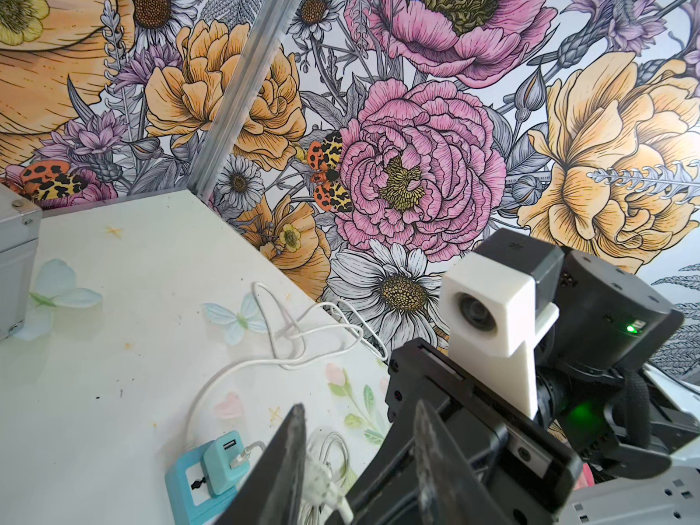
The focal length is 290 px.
gripper goes 0.3 m forward, fingertips short of the blue adapter @ x=226, y=458?
No.
Relative to the blue adapter @ x=226, y=458, where is the blue power strip @ x=194, y=482 along the camera's left/right, up/down and forward/back axes? (in meters) Count right and down and forward as positive.
-0.04, +0.03, +0.01
